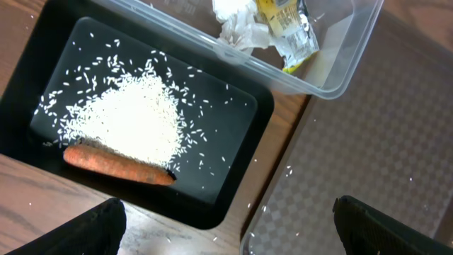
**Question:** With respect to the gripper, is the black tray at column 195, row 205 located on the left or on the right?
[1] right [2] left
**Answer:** [2] left

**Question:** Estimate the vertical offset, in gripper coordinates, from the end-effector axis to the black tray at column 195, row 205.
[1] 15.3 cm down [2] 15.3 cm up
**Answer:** [1] 15.3 cm down

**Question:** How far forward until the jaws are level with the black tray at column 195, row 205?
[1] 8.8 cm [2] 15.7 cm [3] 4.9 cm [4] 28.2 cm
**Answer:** [2] 15.7 cm

